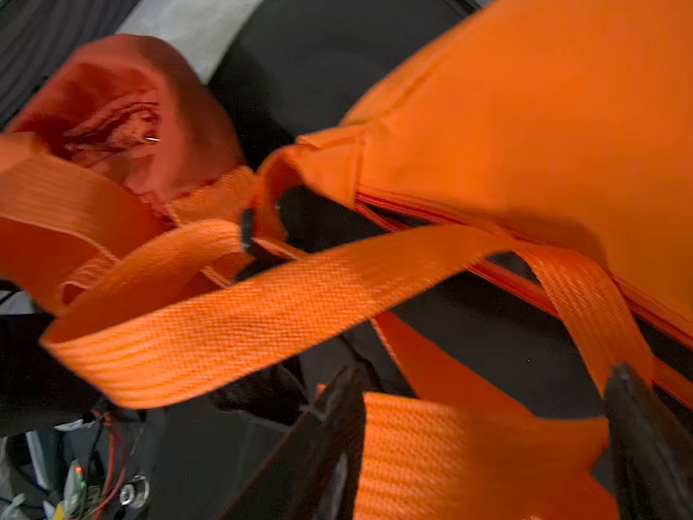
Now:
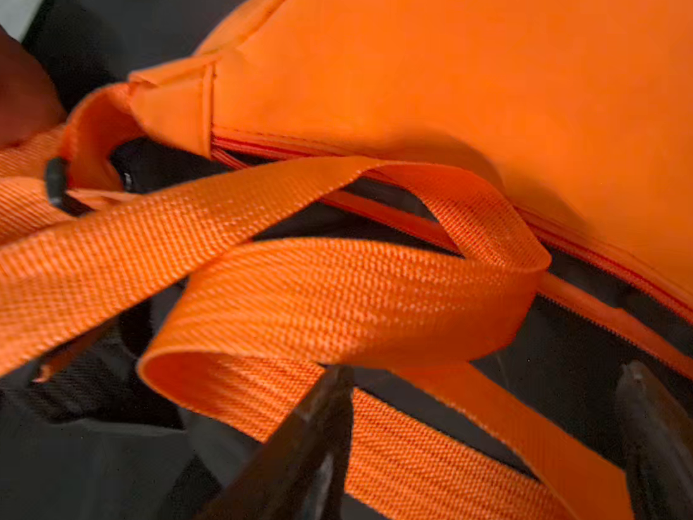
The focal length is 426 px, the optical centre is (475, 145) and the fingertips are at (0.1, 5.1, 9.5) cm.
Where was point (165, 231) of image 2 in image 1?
[328, 289]
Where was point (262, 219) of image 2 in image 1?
[399, 291]
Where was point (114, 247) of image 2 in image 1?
[290, 297]
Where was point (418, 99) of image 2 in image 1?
[536, 176]
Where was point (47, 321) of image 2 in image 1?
[242, 353]
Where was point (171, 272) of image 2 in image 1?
[331, 328]
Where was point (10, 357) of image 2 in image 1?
[217, 377]
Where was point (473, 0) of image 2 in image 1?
[589, 90]
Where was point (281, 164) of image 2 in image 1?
[415, 234]
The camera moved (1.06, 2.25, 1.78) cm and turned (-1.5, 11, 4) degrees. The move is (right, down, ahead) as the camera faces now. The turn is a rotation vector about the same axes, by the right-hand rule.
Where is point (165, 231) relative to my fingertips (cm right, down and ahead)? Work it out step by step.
In image 1: (328, 289)
Lens distortion: small
Corrected for the turn = (328, 289) rotated by (1.5, -11, -4) degrees = (242, 302)
Disparity in x = 242 - 165 = 77 px
Pixels from centre = 242 - 475 = -233 px
Depth = (focal length * move right - pixels from centre * move ahead) / disparity = (426 * 1.06 - (-233) * 1.78) / 77 = (451.56 - (-414.74)) / 77 = 866.3 / 77 = 11.3 cm
Right of the camera ~ -8.3 cm
Down from the camera ~ 2.1 cm
From the fingertips = (right, down, depth) - fingertips = (-8.3, 2.1, 11.3) - (0.1, 5.1, 9.5) = (-8.4, -3.0, 1.8) cm
Would the fingertips close on that exact spot? no
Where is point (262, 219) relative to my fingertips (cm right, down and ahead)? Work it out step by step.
In image 1: (399, 291)
Lens distortion: small, but non-square pixels can throw off triangulation
Depth ~ 11.5 cm
Right of the camera = (x - centre x) * depth / focal length = (262 - 475) * 11.5 / 426 = -5.8 cm
Down from the camera = (y - centre y) * depth / focal length = (219 - 145) * 11.5 / 426 = 2.0 cm
From the fingertips = (right, down, depth) - fingertips = (-5.8, 2.0, 11.5) - (0.1, 5.1, 9.5) = (-5.9, -3.1, 2.0) cm
Would the fingertips close on that exact spot? no
